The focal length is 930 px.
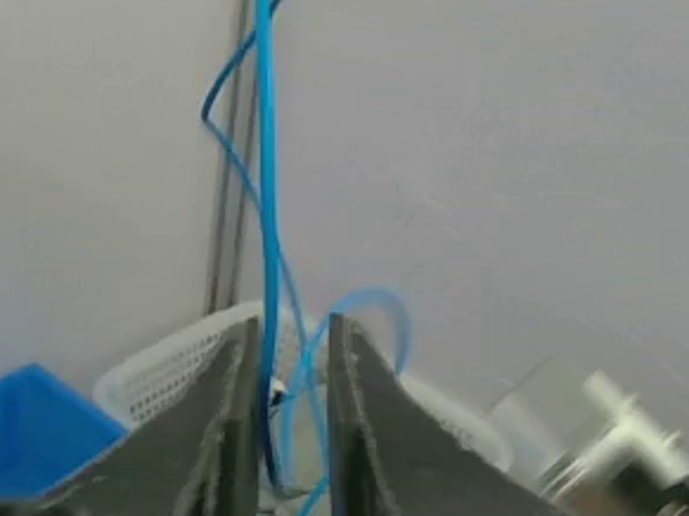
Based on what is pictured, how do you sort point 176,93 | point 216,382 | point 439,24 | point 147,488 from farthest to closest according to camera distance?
point 176,93 > point 439,24 > point 216,382 > point 147,488

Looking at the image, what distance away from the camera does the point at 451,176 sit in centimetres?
86.0

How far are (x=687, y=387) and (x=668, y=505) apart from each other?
628 millimetres

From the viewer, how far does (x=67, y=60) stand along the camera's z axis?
0.78 meters

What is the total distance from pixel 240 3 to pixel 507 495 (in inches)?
35.16

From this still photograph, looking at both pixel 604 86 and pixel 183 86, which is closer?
pixel 604 86

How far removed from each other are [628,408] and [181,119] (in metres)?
0.77

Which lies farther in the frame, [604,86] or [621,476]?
[604,86]

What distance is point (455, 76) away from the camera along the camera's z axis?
822mm

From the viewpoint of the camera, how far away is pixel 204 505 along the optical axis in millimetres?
79

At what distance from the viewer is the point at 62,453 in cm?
88.5

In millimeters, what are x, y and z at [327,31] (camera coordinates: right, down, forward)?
(-17, -219, 890)

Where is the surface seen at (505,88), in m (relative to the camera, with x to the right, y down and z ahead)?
(0.137, -0.146, 0.797)

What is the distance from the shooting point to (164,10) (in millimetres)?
845

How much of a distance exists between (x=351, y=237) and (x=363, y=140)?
4.25 inches

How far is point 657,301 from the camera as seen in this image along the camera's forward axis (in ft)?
2.55

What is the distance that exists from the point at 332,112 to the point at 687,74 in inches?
13.62

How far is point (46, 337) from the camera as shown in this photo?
2.960ft

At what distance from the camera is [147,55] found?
852mm

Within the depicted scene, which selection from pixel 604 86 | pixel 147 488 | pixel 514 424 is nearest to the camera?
pixel 147 488

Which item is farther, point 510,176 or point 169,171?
point 169,171

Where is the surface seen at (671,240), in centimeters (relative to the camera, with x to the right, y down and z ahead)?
(26.1, -1.5, 75.3)

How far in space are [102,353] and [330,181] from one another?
30.5 cm
